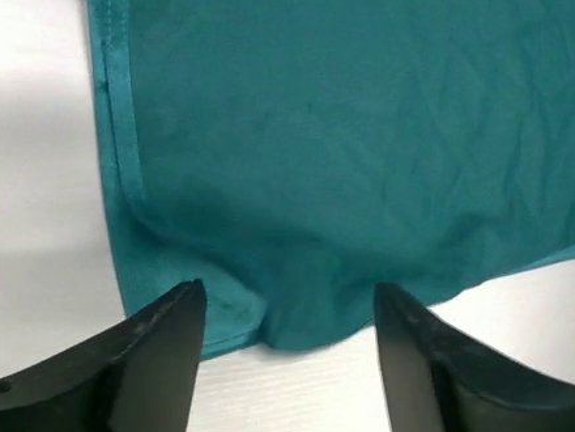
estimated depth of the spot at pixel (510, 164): 13 in
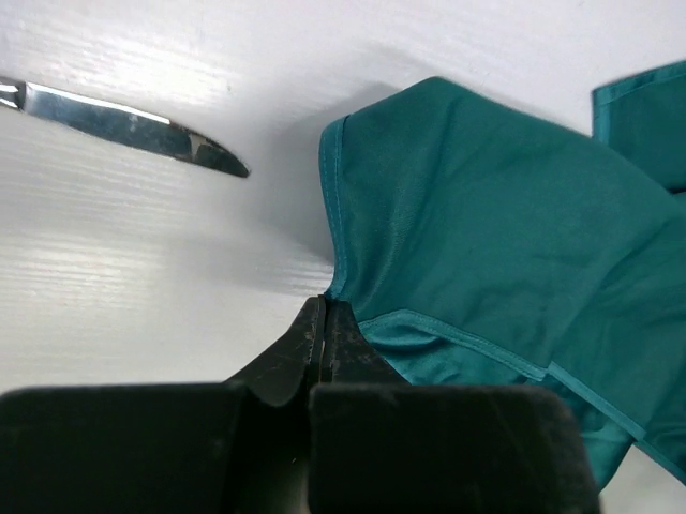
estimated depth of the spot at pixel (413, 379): 10 in
